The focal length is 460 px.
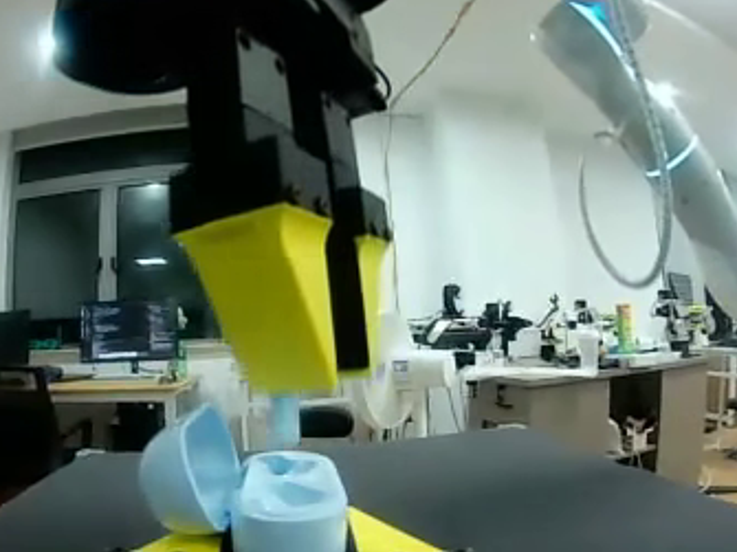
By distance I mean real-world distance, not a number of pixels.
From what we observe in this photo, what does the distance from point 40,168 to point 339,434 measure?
272.5cm

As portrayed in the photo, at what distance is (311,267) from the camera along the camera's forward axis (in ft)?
0.28

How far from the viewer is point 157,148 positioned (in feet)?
9.24

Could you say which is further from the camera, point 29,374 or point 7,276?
point 7,276

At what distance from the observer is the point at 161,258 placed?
2740 mm

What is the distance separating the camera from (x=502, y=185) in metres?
2.93

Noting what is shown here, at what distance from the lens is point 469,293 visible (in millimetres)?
2781

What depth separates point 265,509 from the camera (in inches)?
3.51

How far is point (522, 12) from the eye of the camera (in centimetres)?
207.5

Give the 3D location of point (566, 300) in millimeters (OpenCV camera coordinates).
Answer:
(1352, 126, 2947)

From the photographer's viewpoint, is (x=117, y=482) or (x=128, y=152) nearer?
(x=117, y=482)

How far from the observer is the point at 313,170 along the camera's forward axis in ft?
0.30

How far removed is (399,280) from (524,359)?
1.05m

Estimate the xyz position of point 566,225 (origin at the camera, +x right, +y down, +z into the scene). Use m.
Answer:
(1.396, -0.382, 3.040)

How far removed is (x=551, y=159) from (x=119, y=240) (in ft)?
10.05

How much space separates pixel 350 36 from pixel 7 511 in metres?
0.48

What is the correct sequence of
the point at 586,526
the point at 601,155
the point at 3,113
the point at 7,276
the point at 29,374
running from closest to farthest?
the point at 586,526 → the point at 29,374 → the point at 3,113 → the point at 7,276 → the point at 601,155

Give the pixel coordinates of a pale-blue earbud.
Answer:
(287,423)
